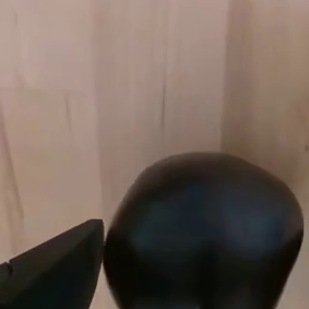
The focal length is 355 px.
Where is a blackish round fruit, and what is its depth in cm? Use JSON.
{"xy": [203, 252], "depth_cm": 8.8}
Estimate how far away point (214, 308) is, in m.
0.086
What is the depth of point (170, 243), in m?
0.090
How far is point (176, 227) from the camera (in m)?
0.091
